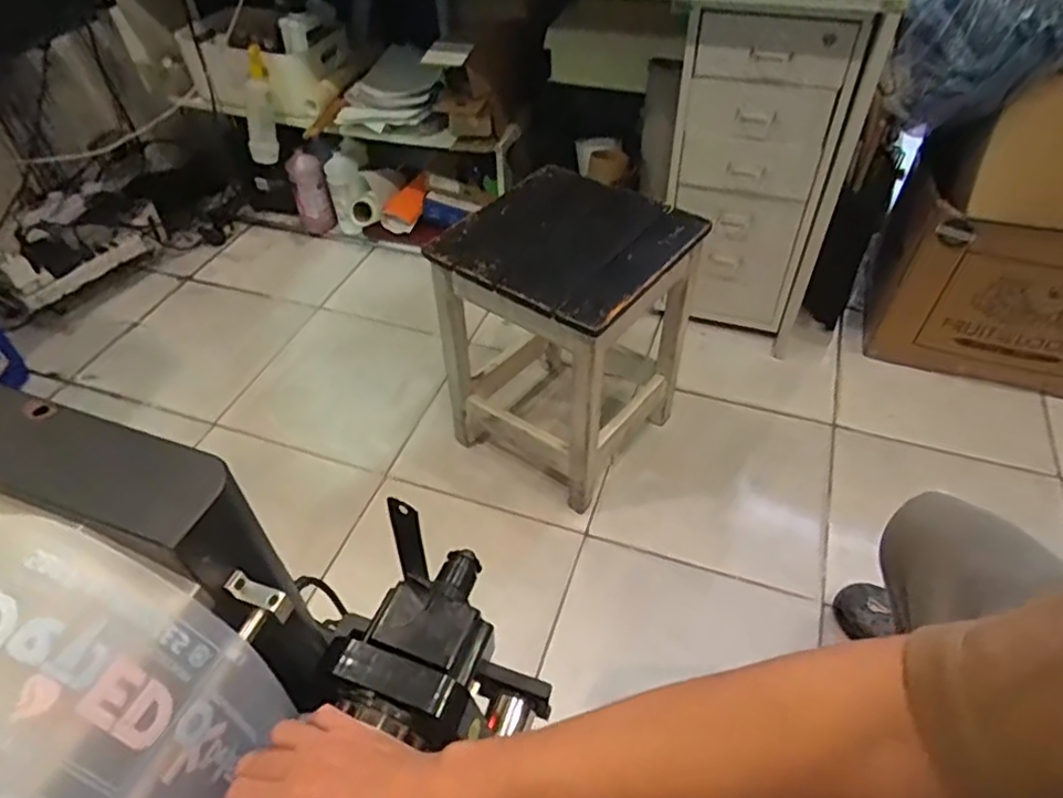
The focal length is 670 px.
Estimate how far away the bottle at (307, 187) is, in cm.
177.1
